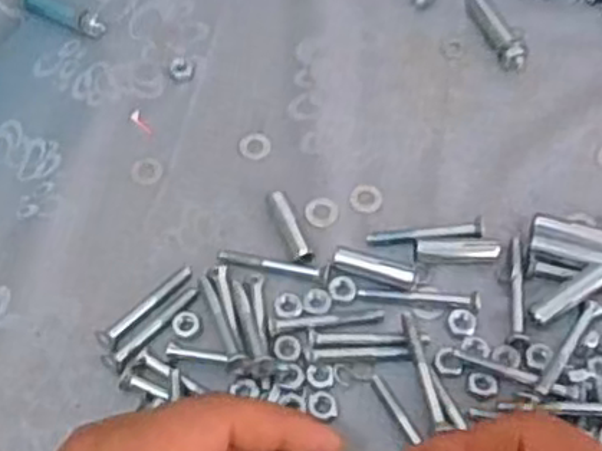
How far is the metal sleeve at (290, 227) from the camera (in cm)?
41.7
